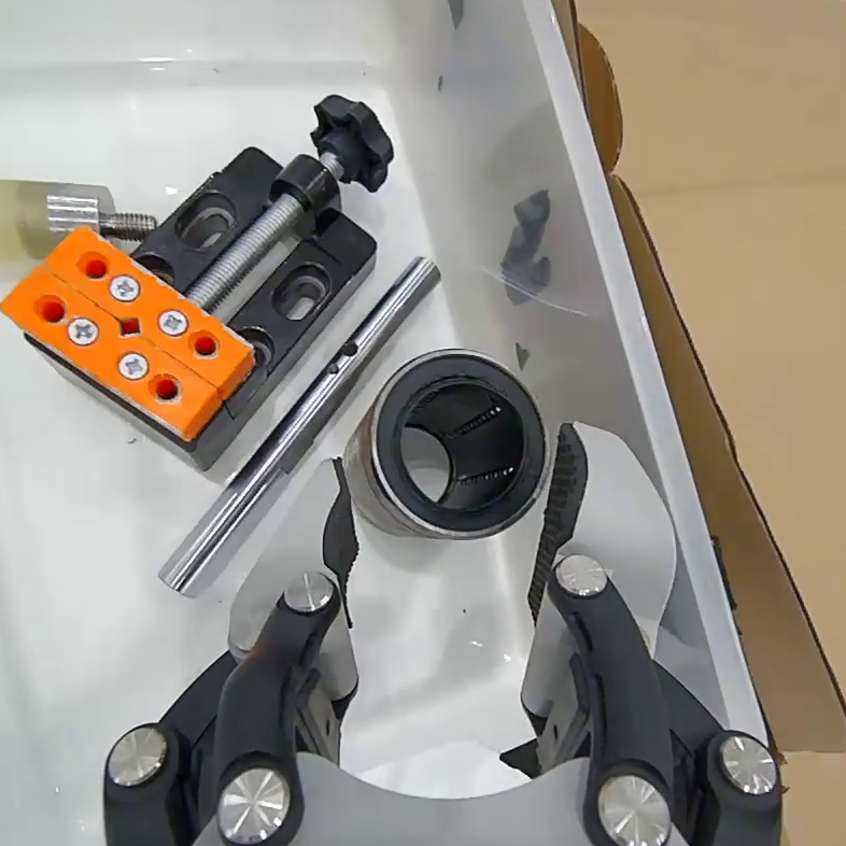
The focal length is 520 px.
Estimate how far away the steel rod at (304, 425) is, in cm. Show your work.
True size ≈ 15.2 cm
Endpoints: (175, 590), (433, 263)
Size in pixels = sqrt((433 - 175)^2 + (590 - 263)^2) = 417 px
Depth = focal length * true size / size in pixels = 520 * 15.2 / 417 = 19.0 cm
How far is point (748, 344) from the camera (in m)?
0.198
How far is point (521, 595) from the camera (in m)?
0.205
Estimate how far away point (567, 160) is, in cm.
13.4
